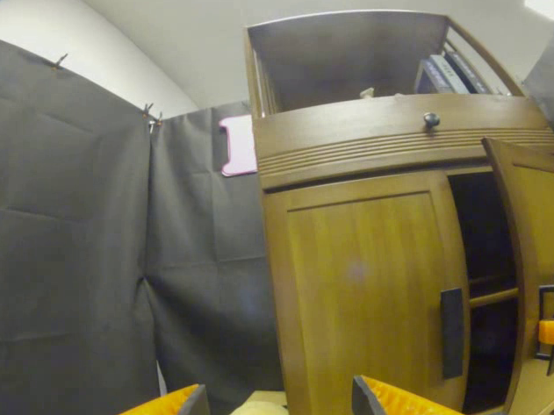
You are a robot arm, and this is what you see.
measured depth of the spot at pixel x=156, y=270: 72.9 cm
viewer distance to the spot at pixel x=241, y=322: 68.3 cm
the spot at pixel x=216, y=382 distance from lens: 64.9 cm
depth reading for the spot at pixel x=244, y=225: 73.6 cm
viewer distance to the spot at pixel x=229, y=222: 74.2 cm
